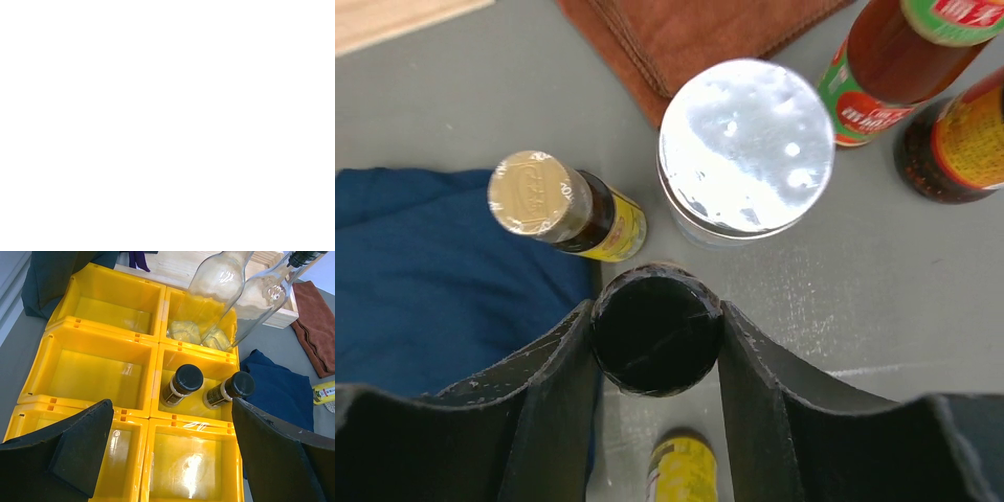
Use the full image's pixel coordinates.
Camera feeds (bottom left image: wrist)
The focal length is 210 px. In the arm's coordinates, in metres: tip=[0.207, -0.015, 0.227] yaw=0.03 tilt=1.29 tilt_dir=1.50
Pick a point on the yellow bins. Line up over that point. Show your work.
Yellow bins: pixel (94, 371)
Going straight down, the gripper lands at: (140, 430)
Gap right in the picture: about -0.074 m
Gap up in the picture: about 0.105 m
Picture right, in the arm's axes = (cos(yaw), sin(yaw)) = (cos(0.03), sin(0.03)) = (1.000, 0.030)
Picture up, in the arm's axes = (-sin(yaw), cos(yaw)) = (-0.030, 1.000)
Move = gap right * picture right + gap up * picture up = -0.074 * (1.000, 0.030) + 0.105 * (-0.030, 1.000) = (-0.077, 0.103) m
Target = tip + move = (0.207, -0.015) + (-0.077, 0.103) = (0.130, 0.088) m
Distance to move = sqrt((-0.077)^2 + 0.103^2) = 0.129 m
Lined up before the move (within 0.02 m)? 0.129 >= 0.02, so no
